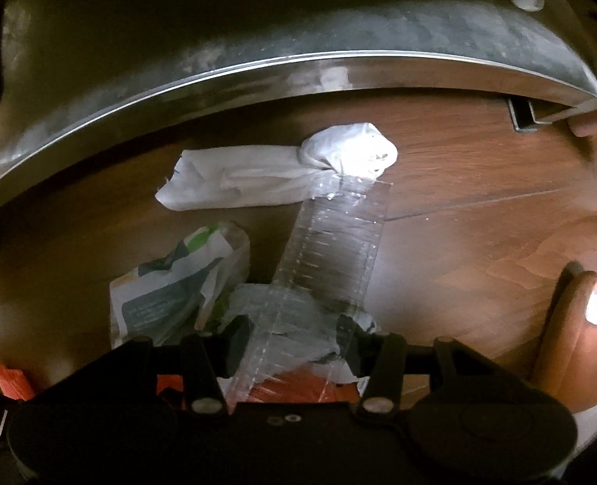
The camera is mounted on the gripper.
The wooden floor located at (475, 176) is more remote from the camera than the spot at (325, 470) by 16.1 cm.
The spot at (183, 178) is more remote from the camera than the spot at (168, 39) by 10.1 cm.
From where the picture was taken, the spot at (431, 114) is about 19.4 cm away.
